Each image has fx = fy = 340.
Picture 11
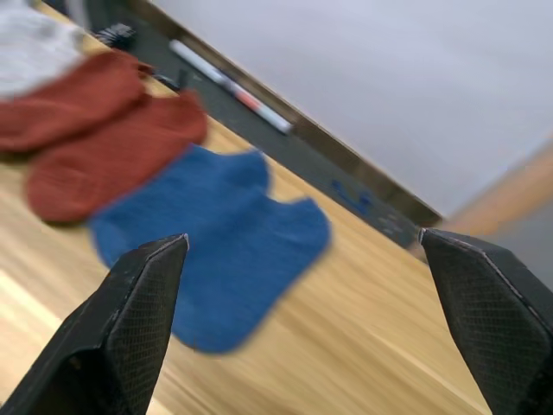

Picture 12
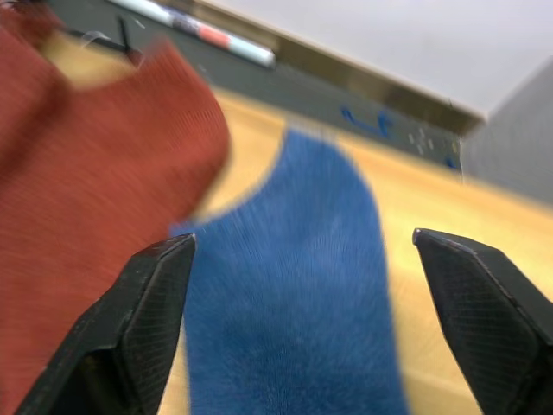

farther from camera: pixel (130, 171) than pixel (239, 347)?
Yes

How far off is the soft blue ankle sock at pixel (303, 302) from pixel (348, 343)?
2.2 centimetres

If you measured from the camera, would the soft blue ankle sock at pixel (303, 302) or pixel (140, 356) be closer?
Pixel (140, 356)

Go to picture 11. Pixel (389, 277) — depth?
30.3 centimetres

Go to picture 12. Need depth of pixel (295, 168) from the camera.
16.6 centimetres

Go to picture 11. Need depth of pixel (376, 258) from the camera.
31.5 centimetres

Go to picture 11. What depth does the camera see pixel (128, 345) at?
6.4 centimetres

